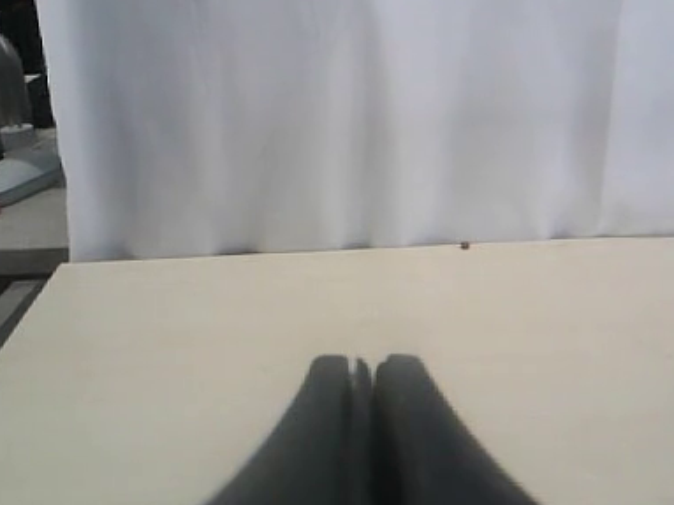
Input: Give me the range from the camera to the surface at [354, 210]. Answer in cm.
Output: Approximately 67.1 cm.
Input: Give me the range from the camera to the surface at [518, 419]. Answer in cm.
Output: Approximately 47.5 cm.
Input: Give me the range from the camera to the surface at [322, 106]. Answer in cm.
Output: Approximately 63.1 cm.
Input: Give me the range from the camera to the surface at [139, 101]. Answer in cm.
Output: Approximately 63.3 cm.
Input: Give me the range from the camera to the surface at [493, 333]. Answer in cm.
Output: Approximately 55.9 cm.
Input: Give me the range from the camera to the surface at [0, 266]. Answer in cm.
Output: Approximately 73.7 cm.
